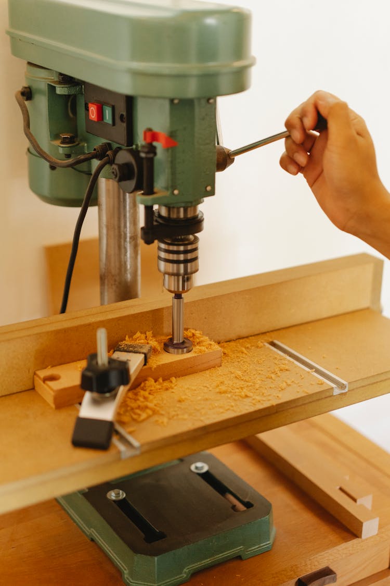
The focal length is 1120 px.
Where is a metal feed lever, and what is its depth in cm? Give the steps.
Position in the image: (231, 154)
Edges: (217, 160), (325, 121)
Size in pixels = √((325 - 217)² + (160 - 121)²) = 115 px
True size ≈ 12.4 cm
Depth = focal length · true size / size in pixels = 1120 · 12.4 / 115 = 120.8 cm
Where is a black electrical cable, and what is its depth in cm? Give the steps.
Position in the image: (79, 227)
Edges: (60, 312), (105, 157)
Size in pixels = √((105 - 60)² + (312 - 157)²) = 161 px
True size ≈ 18.3 cm
Depth = focal length · true size / size in pixels = 1120 · 18.3 / 161 = 127.3 cm
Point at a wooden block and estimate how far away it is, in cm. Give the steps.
Position in the image: (160, 369)
Edges: (36, 388), (221, 354)
Size in pixels = √((221 - 36)² + (388 - 354)²) = 188 px
True size ≈ 20.3 cm
Depth = focal length · true size / size in pixels = 1120 · 20.3 / 188 = 120.9 cm
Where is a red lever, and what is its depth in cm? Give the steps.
Position in the image: (159, 139)
Edges: (143, 134), (177, 145)
Size in pixels = √((177 - 143)² + (145 - 134)²) = 36 px
True size ≈ 3.4 cm
Depth = focal length · true size / size in pixels = 1120 · 3.4 / 36 = 105.8 cm
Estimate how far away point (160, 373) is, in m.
1.22
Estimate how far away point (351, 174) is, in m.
1.24
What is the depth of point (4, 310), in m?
1.52
